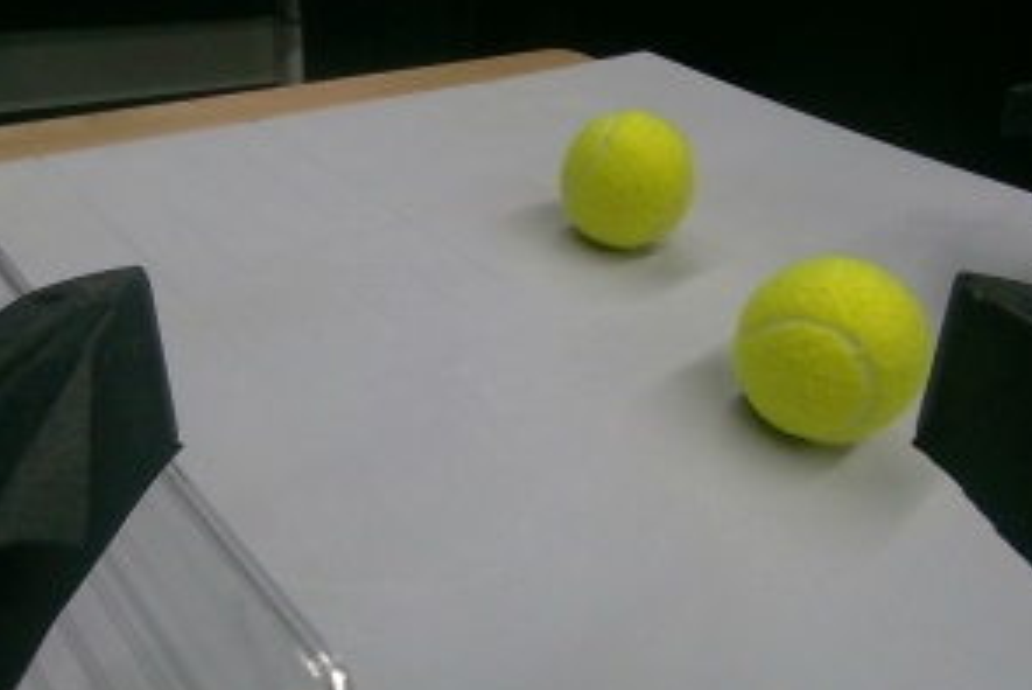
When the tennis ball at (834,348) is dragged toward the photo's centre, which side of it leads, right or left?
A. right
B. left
B. left

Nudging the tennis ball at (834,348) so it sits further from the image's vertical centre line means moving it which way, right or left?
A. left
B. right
B. right

